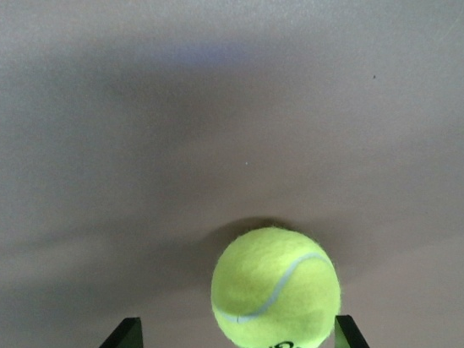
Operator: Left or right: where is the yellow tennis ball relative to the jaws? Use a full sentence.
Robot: With the gripper as reference, the yellow tennis ball sits to the right.
